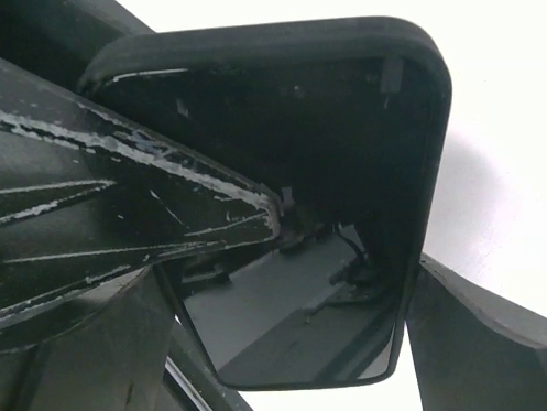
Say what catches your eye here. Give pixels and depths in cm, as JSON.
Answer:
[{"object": "phone", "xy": [316, 114], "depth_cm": 8.4}]

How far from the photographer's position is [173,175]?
0.091 meters

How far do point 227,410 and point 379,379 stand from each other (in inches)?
5.85

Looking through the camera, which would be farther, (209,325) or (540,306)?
(540,306)

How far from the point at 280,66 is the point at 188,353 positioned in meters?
0.248

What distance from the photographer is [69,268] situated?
3.95 inches

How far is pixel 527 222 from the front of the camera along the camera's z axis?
0.662ft

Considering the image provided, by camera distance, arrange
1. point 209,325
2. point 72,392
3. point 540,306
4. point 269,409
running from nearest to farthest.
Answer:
1. point 72,392
2. point 209,325
3. point 540,306
4. point 269,409

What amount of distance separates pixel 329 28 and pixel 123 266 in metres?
0.071

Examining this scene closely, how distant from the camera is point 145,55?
0.259 feet

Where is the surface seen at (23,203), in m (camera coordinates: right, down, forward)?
(-0.051, 0.000, 0.090)

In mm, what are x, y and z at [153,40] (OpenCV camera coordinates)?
(-22, -31, 81)

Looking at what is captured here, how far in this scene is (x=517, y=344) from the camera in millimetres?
67

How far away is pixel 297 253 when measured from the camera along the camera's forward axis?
0.368 feet

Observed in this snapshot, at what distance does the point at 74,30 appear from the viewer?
105 millimetres

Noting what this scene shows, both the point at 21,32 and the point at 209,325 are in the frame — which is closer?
the point at 21,32

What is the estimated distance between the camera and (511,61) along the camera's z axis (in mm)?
209

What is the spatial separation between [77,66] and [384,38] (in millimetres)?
79
